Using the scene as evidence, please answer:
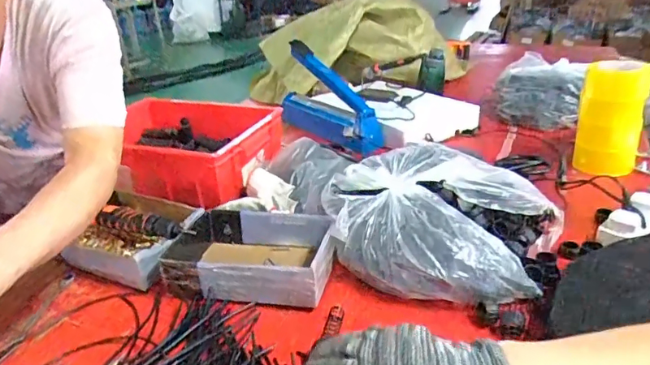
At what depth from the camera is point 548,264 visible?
71.2 centimetres

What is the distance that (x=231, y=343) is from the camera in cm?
63.4

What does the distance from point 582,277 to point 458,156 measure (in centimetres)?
30.0

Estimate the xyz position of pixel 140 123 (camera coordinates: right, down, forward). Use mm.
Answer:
(-483, -155, 1254)

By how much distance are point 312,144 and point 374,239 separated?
434 millimetres

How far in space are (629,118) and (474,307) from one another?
1.941ft

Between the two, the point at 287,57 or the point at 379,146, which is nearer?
the point at 379,146

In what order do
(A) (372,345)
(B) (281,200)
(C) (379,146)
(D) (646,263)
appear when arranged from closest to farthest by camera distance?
(A) (372,345) → (D) (646,263) → (B) (281,200) → (C) (379,146)

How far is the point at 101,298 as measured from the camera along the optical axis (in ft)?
2.50

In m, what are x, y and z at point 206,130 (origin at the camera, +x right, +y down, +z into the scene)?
(-0.305, -0.133, 1.233)

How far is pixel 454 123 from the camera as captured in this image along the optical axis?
1.29m

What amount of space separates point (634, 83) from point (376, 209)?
59.5 cm

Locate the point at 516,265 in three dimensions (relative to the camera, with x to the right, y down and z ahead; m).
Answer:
(0.270, 0.118, 0.676)

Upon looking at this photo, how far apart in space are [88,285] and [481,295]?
2.050 ft

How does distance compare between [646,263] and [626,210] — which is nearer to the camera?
[646,263]

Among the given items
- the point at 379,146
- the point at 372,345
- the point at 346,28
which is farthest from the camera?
the point at 346,28

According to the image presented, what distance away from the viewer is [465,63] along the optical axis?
1.76m

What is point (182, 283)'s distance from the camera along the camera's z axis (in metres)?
0.72

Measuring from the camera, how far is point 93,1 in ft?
2.57

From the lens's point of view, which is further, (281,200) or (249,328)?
(281,200)

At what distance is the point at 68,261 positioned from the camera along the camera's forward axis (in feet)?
2.71

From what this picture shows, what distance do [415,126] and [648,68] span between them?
494mm

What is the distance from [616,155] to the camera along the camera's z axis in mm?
1020
